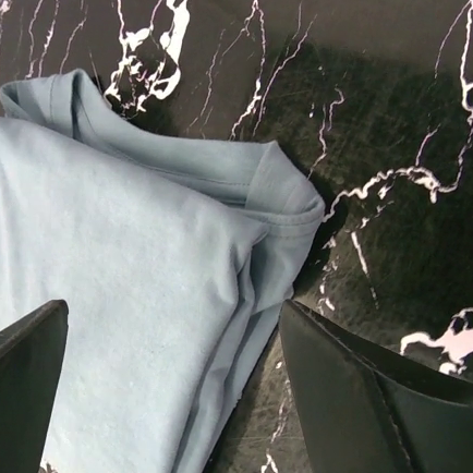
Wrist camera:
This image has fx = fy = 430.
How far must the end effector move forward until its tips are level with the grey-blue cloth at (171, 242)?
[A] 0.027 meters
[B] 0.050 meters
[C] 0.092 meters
B
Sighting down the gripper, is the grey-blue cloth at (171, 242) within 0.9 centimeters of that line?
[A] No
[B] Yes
A
